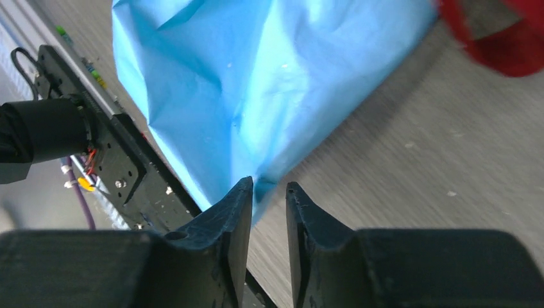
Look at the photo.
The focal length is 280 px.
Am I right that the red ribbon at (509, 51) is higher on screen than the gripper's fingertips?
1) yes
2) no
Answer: 1
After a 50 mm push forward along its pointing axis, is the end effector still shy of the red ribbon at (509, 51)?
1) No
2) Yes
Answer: 1
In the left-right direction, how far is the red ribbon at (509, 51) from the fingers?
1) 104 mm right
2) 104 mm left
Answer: 1
